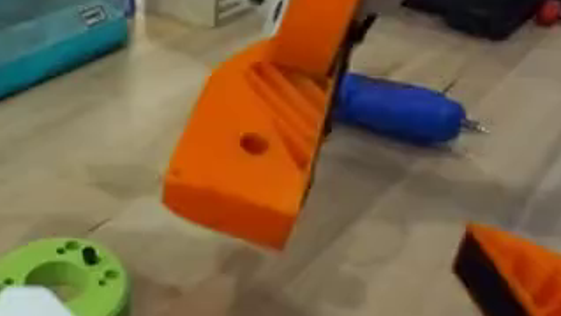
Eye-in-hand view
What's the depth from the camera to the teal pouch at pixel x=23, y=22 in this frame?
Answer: 23.9 inches
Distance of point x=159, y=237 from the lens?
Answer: 17.5 inches
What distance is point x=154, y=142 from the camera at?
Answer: 21.8 inches
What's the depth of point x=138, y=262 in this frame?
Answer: 16.5 inches
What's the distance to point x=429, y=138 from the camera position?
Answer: 22.8 inches
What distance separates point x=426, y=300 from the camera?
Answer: 16.8 inches
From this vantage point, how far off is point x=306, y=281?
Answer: 16.8 inches
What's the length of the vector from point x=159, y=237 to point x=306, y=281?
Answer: 4.2 inches
